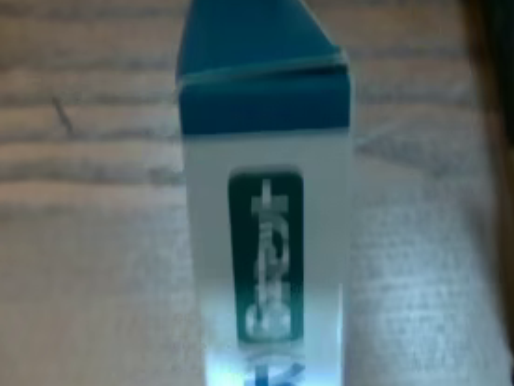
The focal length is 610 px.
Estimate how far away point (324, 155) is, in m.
0.073
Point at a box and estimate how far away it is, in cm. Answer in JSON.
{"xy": [261, 68], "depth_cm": 7.0}
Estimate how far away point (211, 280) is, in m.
0.081
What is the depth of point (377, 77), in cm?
14.9
